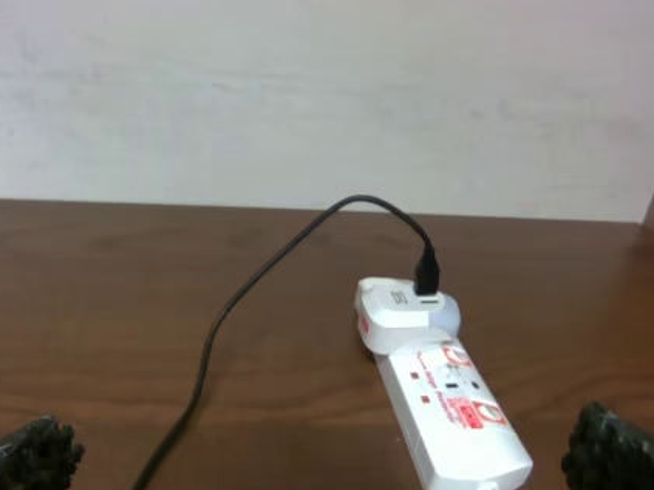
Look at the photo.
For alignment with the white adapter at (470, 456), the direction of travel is right.
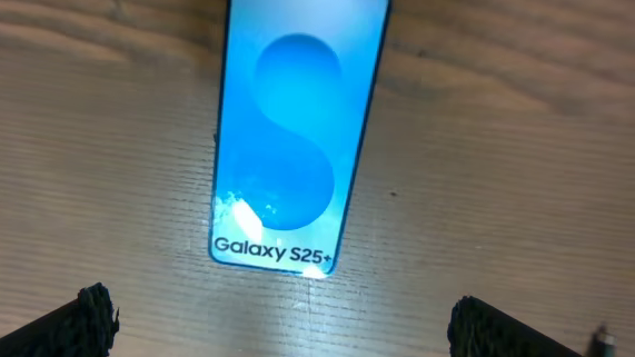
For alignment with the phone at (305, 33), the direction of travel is right.
